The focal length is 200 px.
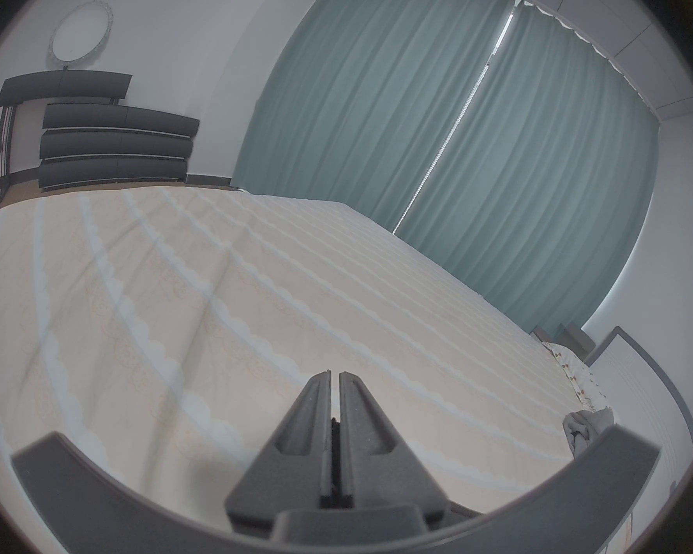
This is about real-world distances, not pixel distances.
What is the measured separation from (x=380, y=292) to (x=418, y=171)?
113.7 cm

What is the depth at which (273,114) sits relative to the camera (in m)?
1.365

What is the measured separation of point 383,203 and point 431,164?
40.6 centimetres

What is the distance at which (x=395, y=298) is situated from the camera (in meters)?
0.386

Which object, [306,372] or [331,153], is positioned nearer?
[306,372]

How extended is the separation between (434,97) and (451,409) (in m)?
1.581

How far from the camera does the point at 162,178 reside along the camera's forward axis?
111.0cm

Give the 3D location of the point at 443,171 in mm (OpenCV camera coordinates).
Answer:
(615, -659, 1118)

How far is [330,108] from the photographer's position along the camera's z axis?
121.1 centimetres

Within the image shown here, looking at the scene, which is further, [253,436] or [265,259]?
[265,259]

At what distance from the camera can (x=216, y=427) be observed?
0.311ft

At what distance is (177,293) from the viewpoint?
15.3 cm

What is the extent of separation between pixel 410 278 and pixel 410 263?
166 millimetres

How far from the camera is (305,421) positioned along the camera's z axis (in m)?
0.060

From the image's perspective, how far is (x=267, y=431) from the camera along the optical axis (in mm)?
111

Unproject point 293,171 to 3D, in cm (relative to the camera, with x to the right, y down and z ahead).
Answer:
(-41.7, -84.9, 147.2)

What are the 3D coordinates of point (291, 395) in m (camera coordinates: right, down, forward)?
(-0.042, 0.094, 0.142)

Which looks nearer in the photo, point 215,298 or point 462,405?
point 215,298

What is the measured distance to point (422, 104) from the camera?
3.315 feet

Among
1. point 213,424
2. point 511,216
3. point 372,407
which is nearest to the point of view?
point 372,407

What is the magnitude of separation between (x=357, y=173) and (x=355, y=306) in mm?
1277

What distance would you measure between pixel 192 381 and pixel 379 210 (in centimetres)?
138.3

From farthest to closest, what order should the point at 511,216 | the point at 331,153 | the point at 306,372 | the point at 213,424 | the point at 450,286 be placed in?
the point at 331,153 → the point at 511,216 → the point at 450,286 → the point at 306,372 → the point at 213,424
